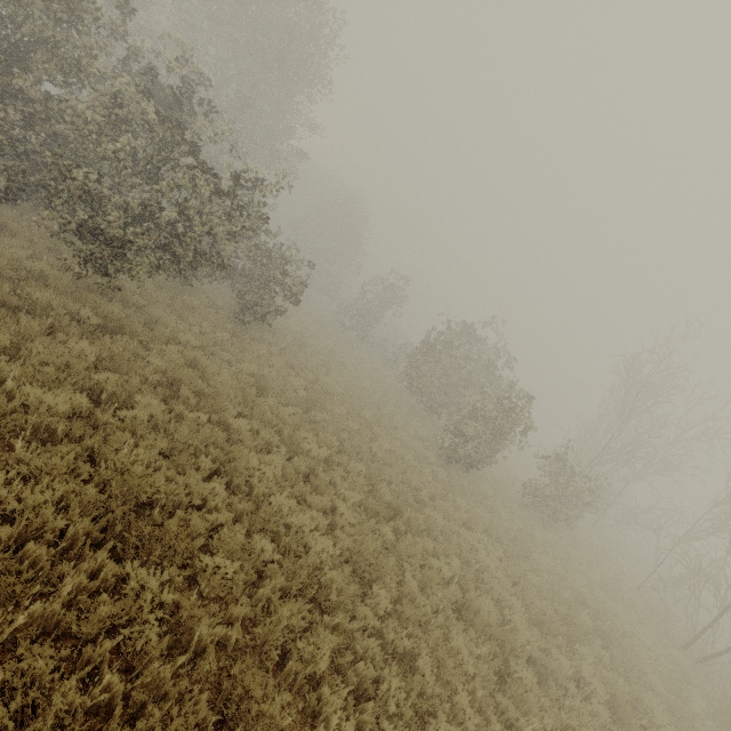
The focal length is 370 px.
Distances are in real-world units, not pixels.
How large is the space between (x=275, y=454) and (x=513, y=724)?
6.50 metres

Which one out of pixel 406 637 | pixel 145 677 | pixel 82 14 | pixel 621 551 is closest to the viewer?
pixel 145 677

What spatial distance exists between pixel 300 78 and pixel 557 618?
26.4 metres

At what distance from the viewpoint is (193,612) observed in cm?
410

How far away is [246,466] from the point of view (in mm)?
7207

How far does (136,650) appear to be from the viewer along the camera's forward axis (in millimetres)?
3576

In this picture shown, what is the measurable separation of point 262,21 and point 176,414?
2317 cm

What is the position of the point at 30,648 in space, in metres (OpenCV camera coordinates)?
(-2.88, 2.43, 3.14)

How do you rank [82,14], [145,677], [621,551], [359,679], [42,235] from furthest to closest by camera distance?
1. [621,551]
2. [42,235]
3. [82,14]
4. [359,679]
5. [145,677]

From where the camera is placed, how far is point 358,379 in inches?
797

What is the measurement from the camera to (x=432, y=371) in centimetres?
2175

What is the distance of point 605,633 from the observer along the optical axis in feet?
35.8

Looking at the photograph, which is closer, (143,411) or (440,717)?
(440,717)

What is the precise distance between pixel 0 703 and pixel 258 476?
5020 millimetres

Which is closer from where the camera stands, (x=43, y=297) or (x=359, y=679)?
(x=359, y=679)

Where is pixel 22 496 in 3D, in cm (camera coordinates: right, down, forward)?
(-353, 135, 376)

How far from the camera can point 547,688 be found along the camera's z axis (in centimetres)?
703

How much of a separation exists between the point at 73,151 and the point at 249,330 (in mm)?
7575

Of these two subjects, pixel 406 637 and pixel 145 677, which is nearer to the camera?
pixel 145 677

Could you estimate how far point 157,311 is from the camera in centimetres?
1036

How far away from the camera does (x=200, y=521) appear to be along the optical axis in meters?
5.36

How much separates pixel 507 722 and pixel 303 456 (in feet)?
19.7

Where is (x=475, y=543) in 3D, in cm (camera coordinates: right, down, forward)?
(322, 519, 1069)
